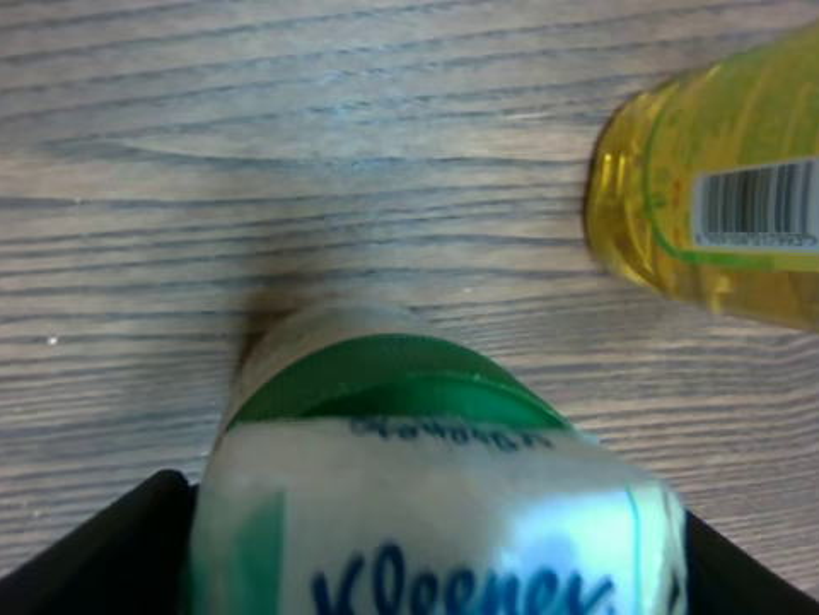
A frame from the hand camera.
Input: Gripper-to-green-and-white container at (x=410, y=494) alignment offset, please. Measure in inches. Tell me briefly.
Output: Jog 0.2in to the right and 1.2in up.
